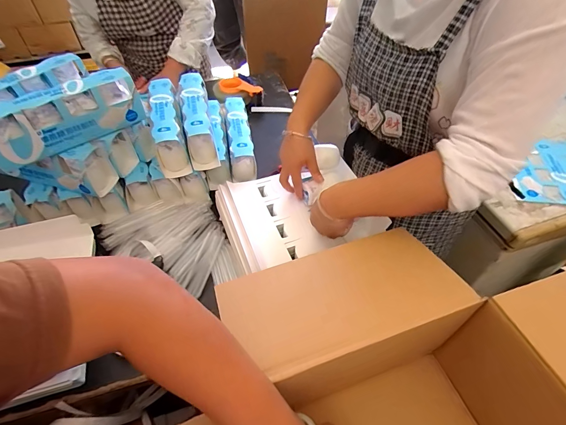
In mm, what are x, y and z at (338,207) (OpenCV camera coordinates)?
(90, -9, 528)

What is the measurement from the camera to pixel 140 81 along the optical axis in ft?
3.256

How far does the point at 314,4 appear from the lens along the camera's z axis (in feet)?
3.989

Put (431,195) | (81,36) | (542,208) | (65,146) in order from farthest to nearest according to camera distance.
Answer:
1. (81,36)
2. (542,208)
3. (65,146)
4. (431,195)

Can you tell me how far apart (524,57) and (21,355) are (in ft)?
1.758

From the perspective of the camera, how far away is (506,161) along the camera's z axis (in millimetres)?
408

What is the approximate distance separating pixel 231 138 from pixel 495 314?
64.3 centimetres

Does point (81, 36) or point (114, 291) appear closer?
point (114, 291)

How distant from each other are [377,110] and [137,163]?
1.731ft

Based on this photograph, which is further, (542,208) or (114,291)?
(542,208)

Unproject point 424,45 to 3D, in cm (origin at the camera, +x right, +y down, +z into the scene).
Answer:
(20.9, -24.7, 48.2)

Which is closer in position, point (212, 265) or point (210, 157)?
point (212, 265)

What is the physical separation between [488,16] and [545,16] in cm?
6.2

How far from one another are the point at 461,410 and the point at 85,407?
0.608 meters

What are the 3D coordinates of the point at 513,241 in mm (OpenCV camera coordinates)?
(537, 68, 759)

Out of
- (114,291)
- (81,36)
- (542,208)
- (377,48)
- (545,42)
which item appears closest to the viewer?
(114,291)

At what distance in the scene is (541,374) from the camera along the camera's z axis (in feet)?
1.479

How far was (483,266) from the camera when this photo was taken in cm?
84.3

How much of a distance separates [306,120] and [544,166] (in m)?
0.678

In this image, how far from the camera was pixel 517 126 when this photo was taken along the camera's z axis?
0.394m

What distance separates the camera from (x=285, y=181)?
74.1 cm

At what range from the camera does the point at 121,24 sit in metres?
1.065

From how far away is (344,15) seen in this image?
662 millimetres
